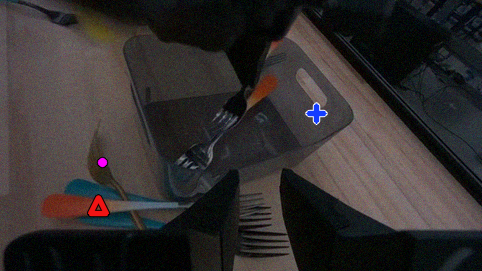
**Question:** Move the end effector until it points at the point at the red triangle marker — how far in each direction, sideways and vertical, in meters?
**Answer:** left by 0.119 meters / down by 0.060 meters

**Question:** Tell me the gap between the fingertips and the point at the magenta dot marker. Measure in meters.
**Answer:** 0.152 meters

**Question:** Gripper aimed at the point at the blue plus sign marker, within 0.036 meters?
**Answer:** no

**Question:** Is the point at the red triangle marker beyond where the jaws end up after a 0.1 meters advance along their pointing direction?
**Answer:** no

